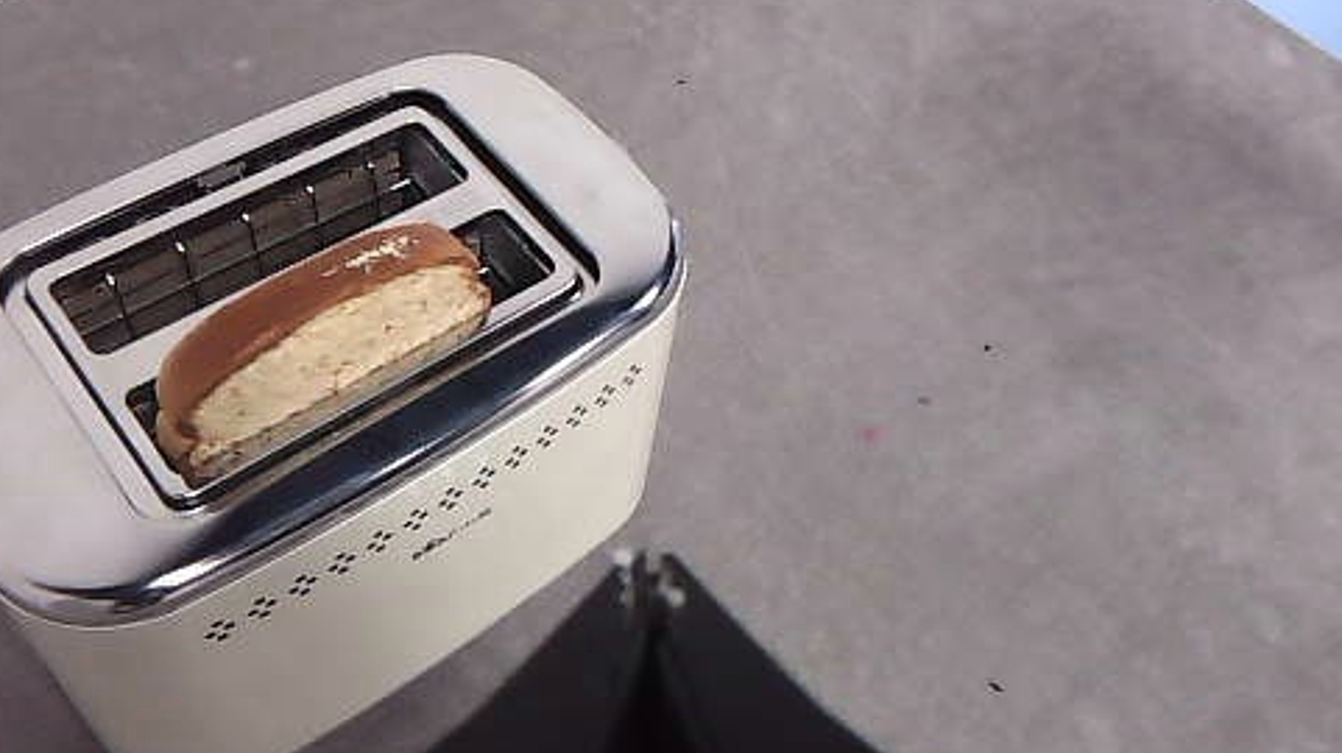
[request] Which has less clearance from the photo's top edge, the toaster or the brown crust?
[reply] the brown crust
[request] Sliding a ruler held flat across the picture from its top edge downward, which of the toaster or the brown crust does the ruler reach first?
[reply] the brown crust
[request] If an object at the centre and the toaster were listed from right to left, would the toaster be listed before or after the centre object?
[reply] after
